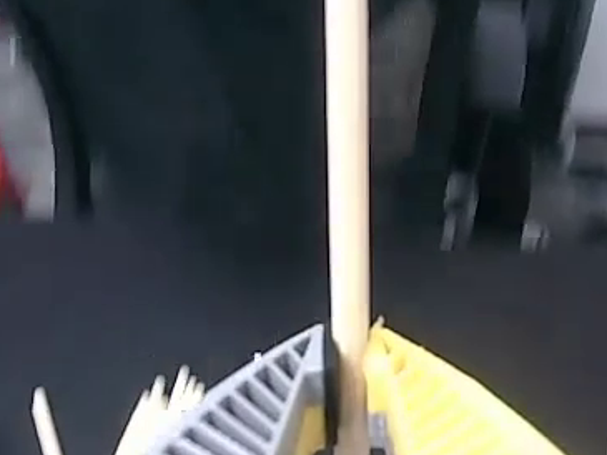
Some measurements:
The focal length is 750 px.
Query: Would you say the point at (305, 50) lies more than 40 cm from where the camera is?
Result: Yes
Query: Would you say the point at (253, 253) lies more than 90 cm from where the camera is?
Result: No
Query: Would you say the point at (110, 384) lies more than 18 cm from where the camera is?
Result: Yes
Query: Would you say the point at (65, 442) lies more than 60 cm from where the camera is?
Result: No
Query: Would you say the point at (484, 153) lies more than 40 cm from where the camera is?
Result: Yes
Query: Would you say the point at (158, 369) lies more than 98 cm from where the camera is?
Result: No
